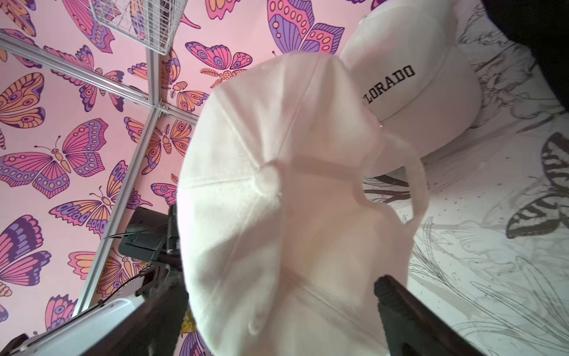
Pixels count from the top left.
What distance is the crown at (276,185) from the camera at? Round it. 9cm.
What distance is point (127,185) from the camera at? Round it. 67cm.
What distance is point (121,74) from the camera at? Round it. 66cm.
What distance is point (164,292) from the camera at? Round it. 8cm.
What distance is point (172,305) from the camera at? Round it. 9cm.
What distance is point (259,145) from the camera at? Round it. 10cm.
